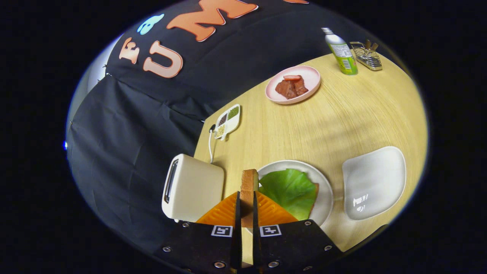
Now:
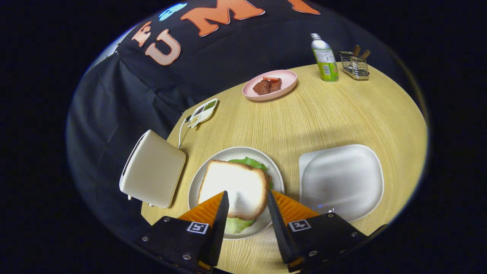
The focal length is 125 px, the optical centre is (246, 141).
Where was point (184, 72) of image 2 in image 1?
[194, 81]
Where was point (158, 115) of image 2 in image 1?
[178, 128]
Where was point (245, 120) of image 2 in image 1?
[278, 127]
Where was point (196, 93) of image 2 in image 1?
[211, 99]
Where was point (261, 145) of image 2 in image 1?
[303, 154]
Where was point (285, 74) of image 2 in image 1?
[305, 70]
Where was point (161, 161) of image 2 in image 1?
[201, 182]
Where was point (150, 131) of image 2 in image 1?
[183, 155]
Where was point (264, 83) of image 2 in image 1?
[288, 84]
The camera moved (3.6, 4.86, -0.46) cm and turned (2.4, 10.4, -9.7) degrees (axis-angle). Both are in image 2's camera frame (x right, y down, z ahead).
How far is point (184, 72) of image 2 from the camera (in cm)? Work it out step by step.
Match in image 1: (194, 81)
Lens distortion: too large to triangulate
Depth ≈ 63.7 cm
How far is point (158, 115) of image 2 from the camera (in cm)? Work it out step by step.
Match in image 1: (178, 128)
Lens distortion: too large to triangulate
Depth ≈ 84.5 cm
